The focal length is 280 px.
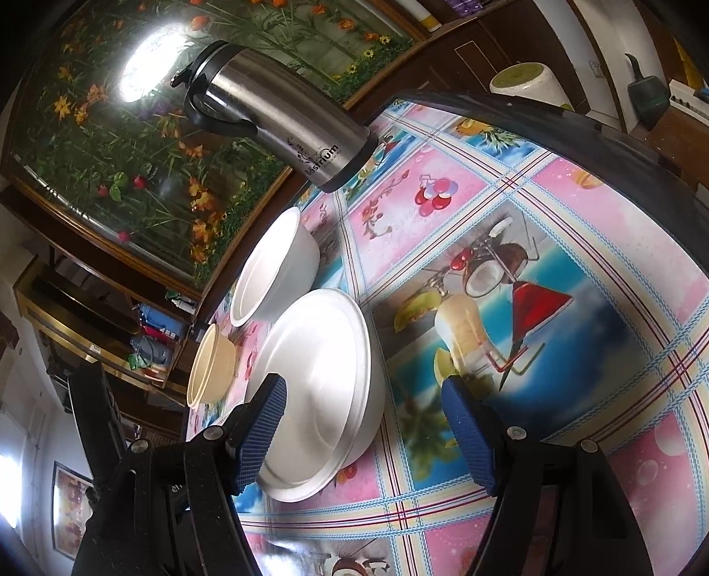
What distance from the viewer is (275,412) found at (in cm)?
10.2

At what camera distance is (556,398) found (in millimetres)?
82

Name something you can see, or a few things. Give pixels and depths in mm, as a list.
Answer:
- smooth white foam bowl [318, 391]: 187 mm

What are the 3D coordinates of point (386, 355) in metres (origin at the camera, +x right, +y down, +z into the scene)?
(0.020, 0.042, 0.168)

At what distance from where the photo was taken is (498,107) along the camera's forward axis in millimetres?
186

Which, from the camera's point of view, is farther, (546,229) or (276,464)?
(276,464)

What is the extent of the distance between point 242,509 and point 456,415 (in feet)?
0.874

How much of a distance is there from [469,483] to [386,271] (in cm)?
15.6

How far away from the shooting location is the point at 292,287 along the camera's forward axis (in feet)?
0.861

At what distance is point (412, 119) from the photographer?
329mm

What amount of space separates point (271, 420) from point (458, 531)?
0.098 meters

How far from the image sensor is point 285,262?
9.63 inches

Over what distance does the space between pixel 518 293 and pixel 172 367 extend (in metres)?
2.082

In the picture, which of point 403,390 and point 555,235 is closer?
point 555,235

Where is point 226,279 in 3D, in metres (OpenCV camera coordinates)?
(-0.709, -0.057, 1.416)

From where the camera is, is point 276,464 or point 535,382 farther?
point 276,464

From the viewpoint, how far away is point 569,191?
114mm

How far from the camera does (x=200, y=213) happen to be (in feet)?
3.931
